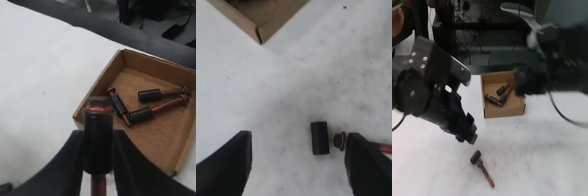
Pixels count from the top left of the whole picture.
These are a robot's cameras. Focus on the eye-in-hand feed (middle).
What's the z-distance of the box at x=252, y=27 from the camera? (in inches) ~8.9 in
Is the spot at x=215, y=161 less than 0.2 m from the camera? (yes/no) yes
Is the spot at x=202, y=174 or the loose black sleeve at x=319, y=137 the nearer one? the spot at x=202, y=174
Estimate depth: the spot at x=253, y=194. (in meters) ~0.224 m
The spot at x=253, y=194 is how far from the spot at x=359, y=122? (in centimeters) ~13.8 cm
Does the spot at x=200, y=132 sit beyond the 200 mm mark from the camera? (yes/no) yes
